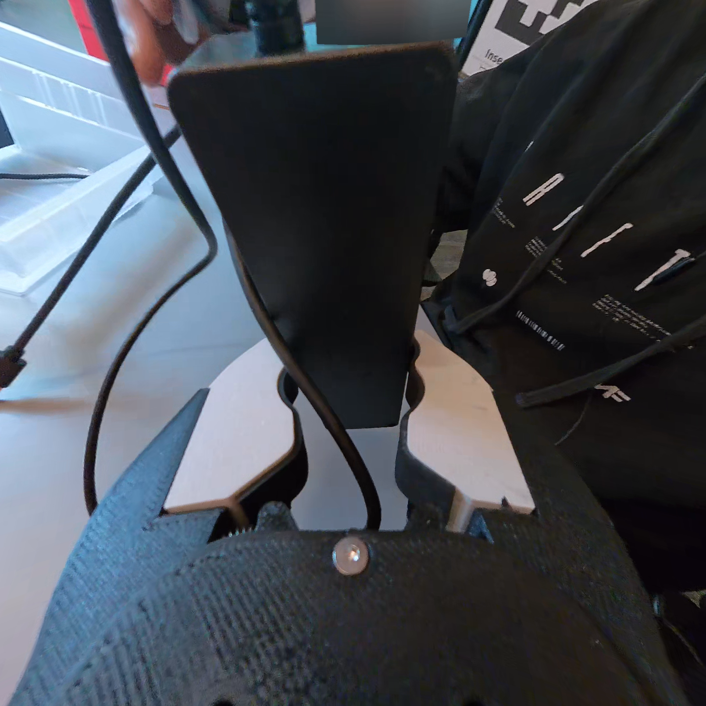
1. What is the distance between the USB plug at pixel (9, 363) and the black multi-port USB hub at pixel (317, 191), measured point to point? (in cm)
My estimate is 22.2 centimetres.
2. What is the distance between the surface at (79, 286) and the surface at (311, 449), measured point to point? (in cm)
My estimate is 22.6 centimetres.
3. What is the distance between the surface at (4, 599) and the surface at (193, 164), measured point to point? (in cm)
My estimate is 45.9 centimetres.
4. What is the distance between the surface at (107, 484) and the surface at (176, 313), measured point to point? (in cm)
My estimate is 13.5 centimetres.
